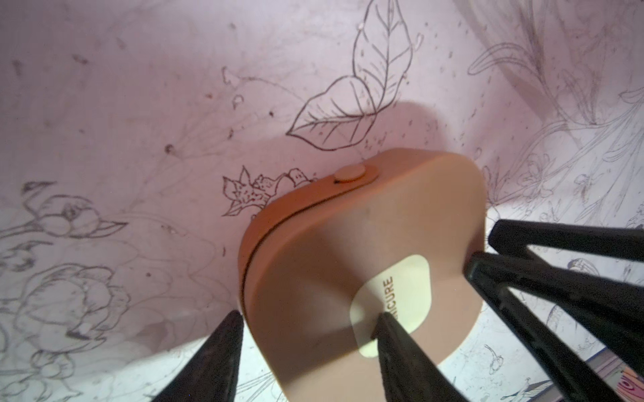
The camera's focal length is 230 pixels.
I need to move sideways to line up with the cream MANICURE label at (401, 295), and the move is 0.037 m to the right.
